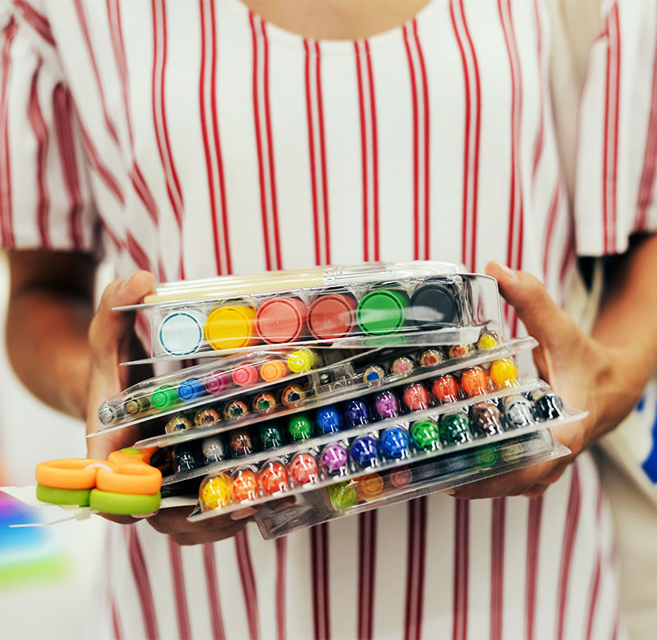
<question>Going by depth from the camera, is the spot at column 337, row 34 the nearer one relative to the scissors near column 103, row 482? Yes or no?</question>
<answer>no</answer>
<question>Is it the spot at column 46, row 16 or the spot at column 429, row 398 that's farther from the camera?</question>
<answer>the spot at column 46, row 16</answer>
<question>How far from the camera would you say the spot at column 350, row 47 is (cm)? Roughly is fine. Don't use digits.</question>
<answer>sixty-three centimetres</answer>
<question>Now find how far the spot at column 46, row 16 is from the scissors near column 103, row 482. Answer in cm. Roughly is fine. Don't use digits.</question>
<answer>thirty-six centimetres</answer>
